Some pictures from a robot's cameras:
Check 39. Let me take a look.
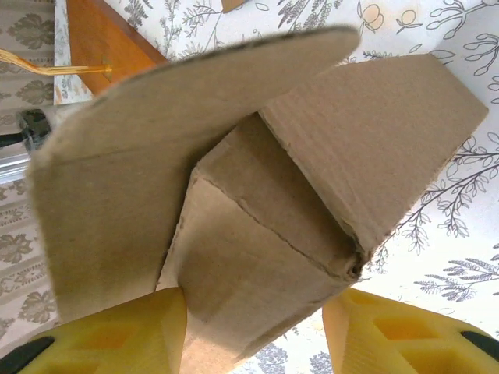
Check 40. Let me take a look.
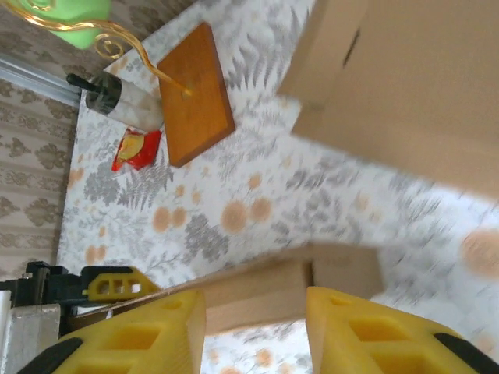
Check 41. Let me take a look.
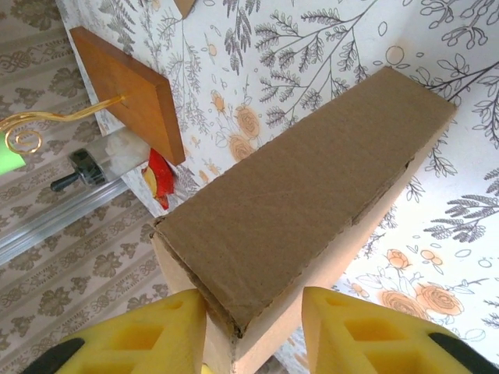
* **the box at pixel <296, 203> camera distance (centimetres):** 9.5
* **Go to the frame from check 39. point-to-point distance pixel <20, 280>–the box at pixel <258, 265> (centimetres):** 76.5
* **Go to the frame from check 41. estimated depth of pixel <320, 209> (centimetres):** 9.4
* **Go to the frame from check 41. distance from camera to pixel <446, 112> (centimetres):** 13.3
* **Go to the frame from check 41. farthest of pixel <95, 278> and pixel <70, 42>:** pixel <95, 278>
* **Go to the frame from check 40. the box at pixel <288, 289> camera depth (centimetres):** 17.0
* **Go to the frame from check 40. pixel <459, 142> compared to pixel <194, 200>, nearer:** pixel <459, 142>
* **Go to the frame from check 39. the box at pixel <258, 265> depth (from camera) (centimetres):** 7.0
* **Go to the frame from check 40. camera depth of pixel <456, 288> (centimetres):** 24.0
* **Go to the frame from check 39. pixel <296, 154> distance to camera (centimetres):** 6.5
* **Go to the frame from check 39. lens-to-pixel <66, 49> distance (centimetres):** 48.1
